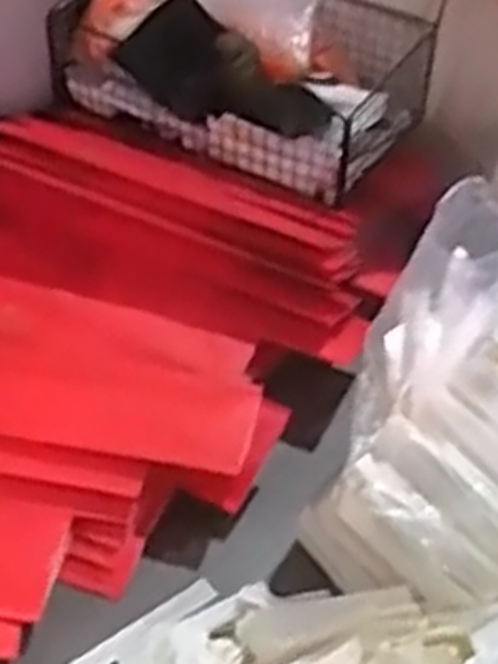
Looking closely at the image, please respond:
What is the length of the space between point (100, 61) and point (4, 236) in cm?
18.4

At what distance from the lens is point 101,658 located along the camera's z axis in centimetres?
59.7

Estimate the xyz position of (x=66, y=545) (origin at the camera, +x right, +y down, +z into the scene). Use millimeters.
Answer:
(-103, 120, 635)

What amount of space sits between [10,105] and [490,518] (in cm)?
51.7

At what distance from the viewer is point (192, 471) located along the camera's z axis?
2.127ft

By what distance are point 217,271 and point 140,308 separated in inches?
2.29

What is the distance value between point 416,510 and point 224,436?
0.426 feet

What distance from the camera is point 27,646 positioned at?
0.594 m

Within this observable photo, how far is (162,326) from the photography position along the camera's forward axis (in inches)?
29.00

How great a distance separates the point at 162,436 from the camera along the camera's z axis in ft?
2.172

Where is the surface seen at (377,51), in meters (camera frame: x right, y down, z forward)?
(0.104, -0.227, 0.907)

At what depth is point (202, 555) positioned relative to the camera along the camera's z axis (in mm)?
657

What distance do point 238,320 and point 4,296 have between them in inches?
6.25

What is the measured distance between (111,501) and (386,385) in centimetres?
17.0

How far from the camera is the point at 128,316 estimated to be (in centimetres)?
74.6

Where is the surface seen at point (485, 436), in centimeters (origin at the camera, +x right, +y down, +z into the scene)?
(12.4, 5.5, 59.9)

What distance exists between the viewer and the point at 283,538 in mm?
673

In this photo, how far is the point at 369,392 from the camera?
2.050ft

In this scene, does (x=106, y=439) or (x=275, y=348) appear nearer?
(x=106, y=439)

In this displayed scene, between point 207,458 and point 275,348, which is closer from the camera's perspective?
point 207,458
